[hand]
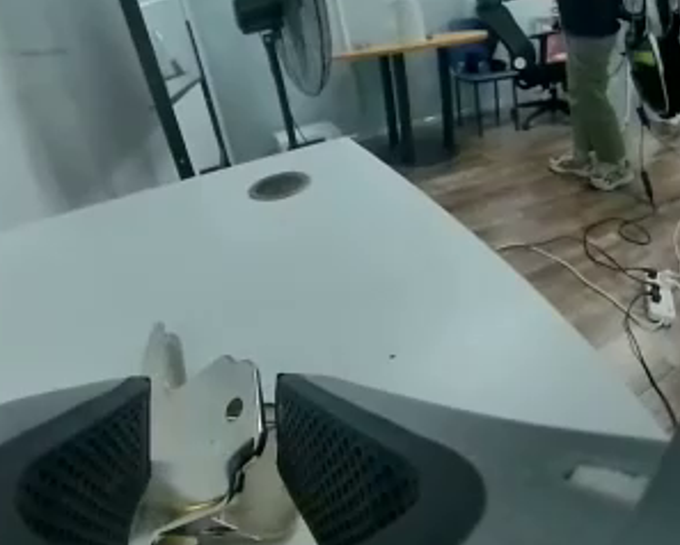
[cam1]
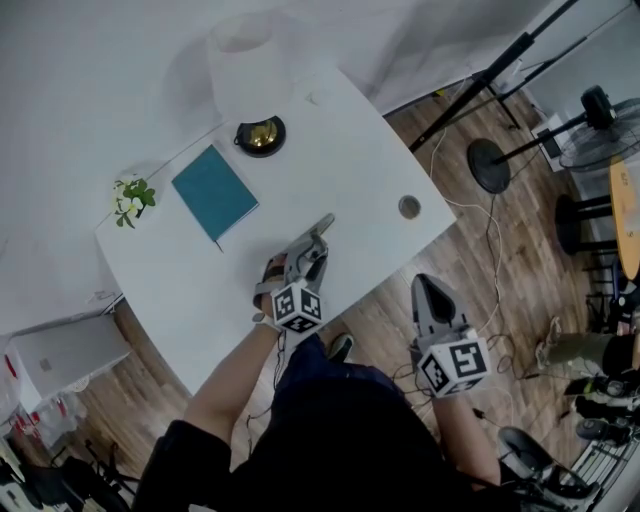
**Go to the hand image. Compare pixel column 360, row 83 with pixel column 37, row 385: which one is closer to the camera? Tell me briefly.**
The nearer one is pixel column 37, row 385.

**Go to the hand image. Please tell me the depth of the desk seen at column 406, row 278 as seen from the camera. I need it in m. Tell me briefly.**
0.23 meters or so.

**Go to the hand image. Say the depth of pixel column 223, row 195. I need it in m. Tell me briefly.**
The camera is 0.37 meters from pixel column 223, row 195.

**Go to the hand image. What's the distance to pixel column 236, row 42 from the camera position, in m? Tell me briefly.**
2.11 meters or so.

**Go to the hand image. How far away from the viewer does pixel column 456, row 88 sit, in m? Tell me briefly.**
Somewhere near 2.74 meters.

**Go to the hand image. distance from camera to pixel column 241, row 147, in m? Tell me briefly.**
Approximately 2.59 meters.

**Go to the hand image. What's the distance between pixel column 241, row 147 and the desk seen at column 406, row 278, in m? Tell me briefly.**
2.69 meters or so.

